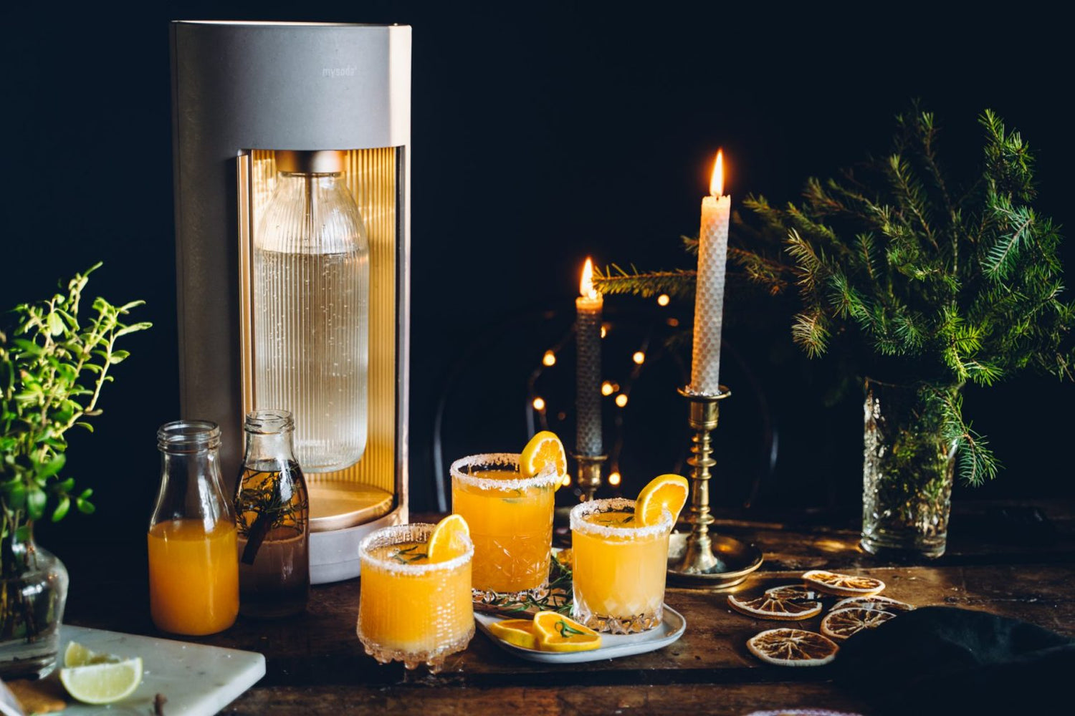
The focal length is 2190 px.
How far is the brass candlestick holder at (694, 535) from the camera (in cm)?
173.2
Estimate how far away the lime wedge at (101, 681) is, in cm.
149.0
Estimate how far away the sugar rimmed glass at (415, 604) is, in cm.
155.5
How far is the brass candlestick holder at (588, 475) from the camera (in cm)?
178.1
